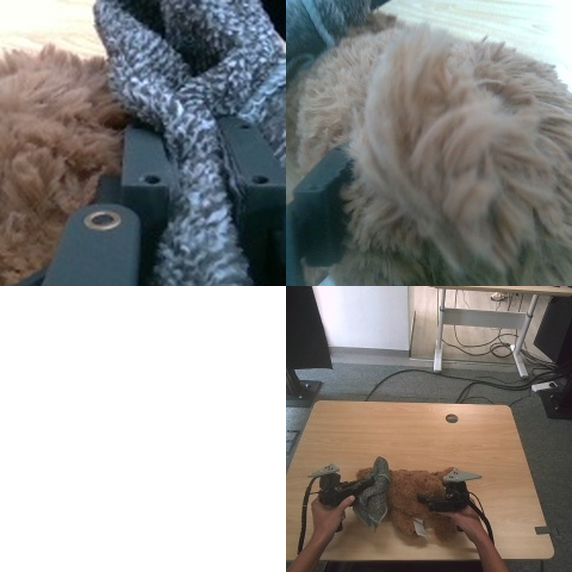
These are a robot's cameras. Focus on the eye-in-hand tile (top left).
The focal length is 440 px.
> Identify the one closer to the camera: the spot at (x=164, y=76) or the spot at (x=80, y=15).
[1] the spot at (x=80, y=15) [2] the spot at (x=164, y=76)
2
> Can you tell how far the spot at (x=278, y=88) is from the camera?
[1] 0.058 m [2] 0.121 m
2
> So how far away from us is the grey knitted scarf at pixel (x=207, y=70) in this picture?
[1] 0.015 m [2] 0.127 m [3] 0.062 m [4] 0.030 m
2
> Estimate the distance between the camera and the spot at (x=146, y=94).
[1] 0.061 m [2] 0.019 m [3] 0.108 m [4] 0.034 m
3
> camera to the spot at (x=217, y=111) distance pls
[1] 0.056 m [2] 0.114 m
2
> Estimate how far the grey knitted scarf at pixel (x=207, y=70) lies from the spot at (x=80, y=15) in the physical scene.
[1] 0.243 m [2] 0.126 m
1
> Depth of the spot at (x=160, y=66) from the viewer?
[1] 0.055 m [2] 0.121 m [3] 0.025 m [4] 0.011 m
2
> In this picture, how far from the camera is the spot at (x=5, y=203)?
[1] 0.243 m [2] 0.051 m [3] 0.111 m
3
